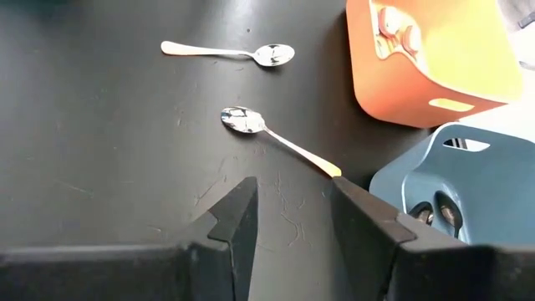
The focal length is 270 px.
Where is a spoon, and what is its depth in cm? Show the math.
Position in the image: (273, 54)
Opposite edges: (163, 52), (292, 56)
Size in pixels = sqrt((292 - 163)^2 + (56 - 52)^2) = 129 px
Real size: about 16.5 cm
Depth = focal length * real size / size in pixels = 270 * 16.5 / 129 = 34.5 cm
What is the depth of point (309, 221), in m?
0.31
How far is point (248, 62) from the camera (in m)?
0.36
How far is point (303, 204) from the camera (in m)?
0.32
